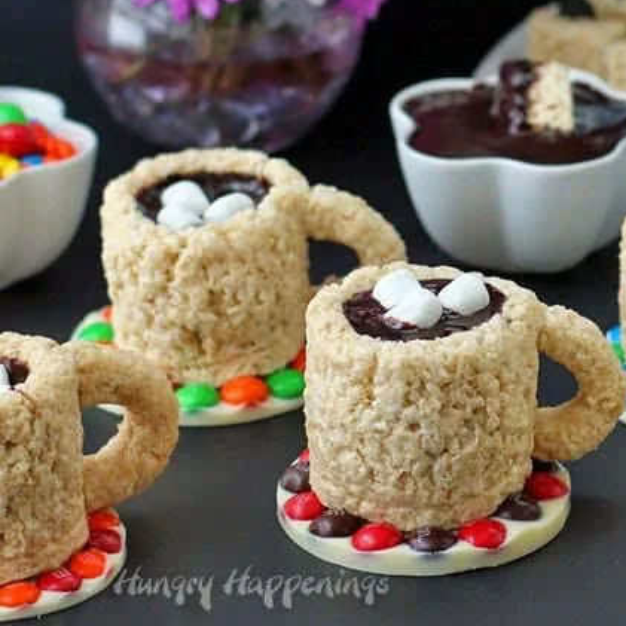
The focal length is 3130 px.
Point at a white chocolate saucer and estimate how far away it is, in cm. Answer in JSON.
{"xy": [434, 562], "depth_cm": 95.6}
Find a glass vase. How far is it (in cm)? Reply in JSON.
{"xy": [216, 67], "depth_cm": 119.2}
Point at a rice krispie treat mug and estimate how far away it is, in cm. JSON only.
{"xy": [442, 418], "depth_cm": 94.6}
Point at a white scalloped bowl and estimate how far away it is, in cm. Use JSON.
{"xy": [527, 194], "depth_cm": 110.9}
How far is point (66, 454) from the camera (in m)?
0.940
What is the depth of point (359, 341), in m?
0.948
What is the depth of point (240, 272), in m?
1.038
